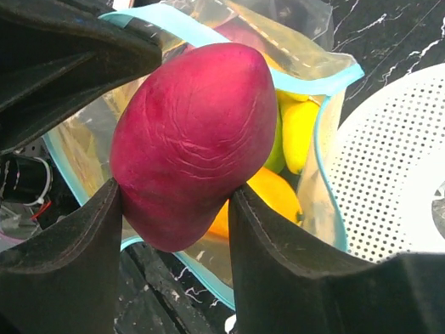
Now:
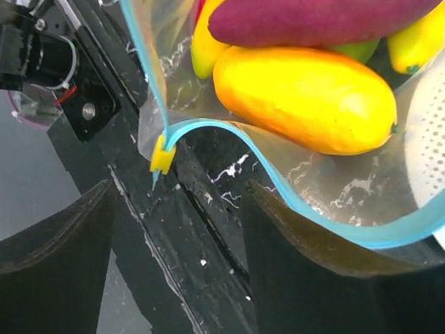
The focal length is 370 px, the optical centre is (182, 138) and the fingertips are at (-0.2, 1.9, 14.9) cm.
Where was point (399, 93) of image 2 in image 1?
[297, 189]
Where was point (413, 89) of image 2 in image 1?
[310, 183]
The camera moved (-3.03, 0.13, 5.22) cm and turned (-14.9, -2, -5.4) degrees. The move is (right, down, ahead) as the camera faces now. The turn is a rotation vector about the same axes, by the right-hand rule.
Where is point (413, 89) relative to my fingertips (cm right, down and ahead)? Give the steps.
Same point in image 1: (310, 183)
Lens distortion: small
With the camera's turn undone = (310, 183) rotated by (14.9, 2, 5.4) degrees = (324, 99)
Disparity in x = 324 - 413 = -89 px
Pixels from centre = 324 - 182 = 142 px
Depth = (focal length * move right - pixels from centre * move ahead) / disparity = (370 * (-3.03) - 142 * 5.22) / (-89) = (-1121.1 - 741.24) / (-89) = -1862.34 / (-89) = 20.9 cm
Right of the camera ~ 13.2 cm
Down from the camera ~ -2.8 cm
Offset = (right, down, depth) - fingertips = (13.2, -2.8, 20.9) - (-0.2, 1.9, 14.9) = (13.4, -4.7, 6.0) cm
Would the fingertips close on that exact spot? no
